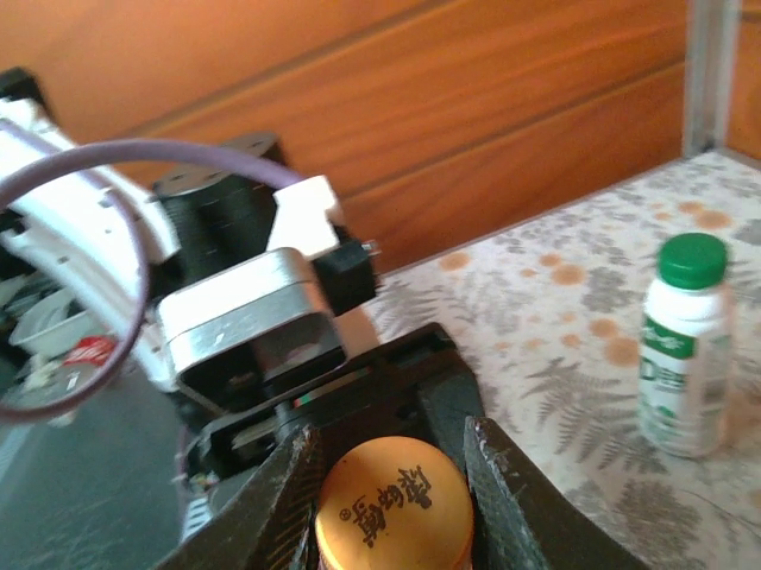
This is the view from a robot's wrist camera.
If the green cap at pixel column 693, row 258 shifted slightly right in the frame, would the horizontal distance between the green cap at pixel column 693, row 258 and the orange cap at pixel column 395, row 511 shrink? no
If you cropped inward from the left edge of this photo, which would be cut off first, the orange cap at pixel column 395, row 511 or the white bottle at pixel column 685, row 347? the orange cap
Which side edge, right or left, would the white bottle at pixel column 685, row 347 leave the frame through if it took the longest horizontal path out? left
By the rule that equal-sized things look smaller with distance, which of two equal-sized objects at these positions would seem smallest, the orange cap at pixel column 395, row 511 or the green cap at pixel column 693, row 258? the green cap
Is it false that the white bottle at pixel column 685, row 347 is closer to the camera than the orange cap at pixel column 395, row 511? yes
